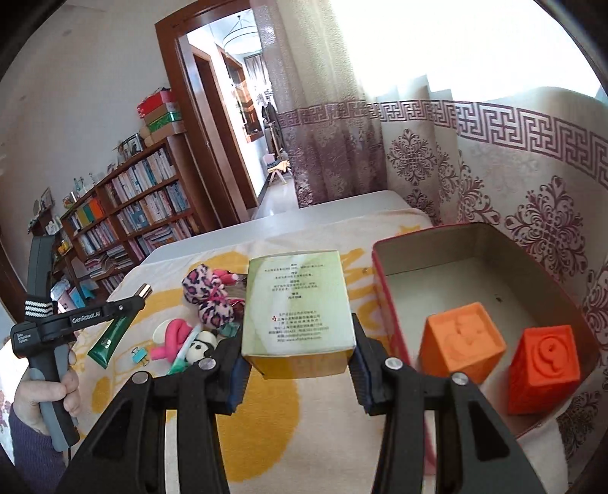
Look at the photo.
How far is the point at (391, 122) from me, looking through this camera?
1. 44.1 centimeters 2. 22.7 centimeters
-> 1. 44.1 centimeters
What is the distance between the camera and the point at (300, 202)?
1. 75.9 centimeters 2. 49.6 centimeters
-> 1. 75.9 centimeters
Tell me which of the point at (352, 331) and the point at (473, 166) is more distant from the lens.
1. the point at (473, 166) 2. the point at (352, 331)
-> 1. the point at (473, 166)
